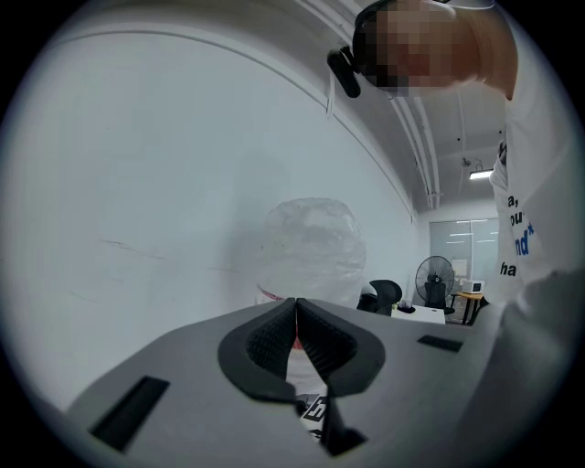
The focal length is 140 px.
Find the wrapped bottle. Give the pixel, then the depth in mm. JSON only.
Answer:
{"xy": [311, 248], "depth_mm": 208}

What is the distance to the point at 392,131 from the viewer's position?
1334mm

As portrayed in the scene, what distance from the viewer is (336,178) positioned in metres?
0.653

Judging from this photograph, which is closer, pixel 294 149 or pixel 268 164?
pixel 268 164

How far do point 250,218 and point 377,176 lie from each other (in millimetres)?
1087

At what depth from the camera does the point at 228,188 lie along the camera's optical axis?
36.2 cm

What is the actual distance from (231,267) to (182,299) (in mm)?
156

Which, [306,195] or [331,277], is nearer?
[331,277]

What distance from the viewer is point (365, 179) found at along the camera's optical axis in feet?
2.773

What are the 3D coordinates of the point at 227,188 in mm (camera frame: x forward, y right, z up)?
(360, -187, 122)

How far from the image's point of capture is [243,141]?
1.277 feet

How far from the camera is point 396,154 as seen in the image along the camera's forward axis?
4.862ft

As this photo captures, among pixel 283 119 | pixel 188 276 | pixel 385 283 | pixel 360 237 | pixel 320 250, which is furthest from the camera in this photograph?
pixel 385 283

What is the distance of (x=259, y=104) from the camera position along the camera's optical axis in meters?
0.417

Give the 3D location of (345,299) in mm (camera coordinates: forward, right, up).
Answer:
(230, 95, -125)

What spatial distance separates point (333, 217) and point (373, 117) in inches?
71.71

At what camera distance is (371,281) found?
67.8 cm

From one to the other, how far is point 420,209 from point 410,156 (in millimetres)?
1437
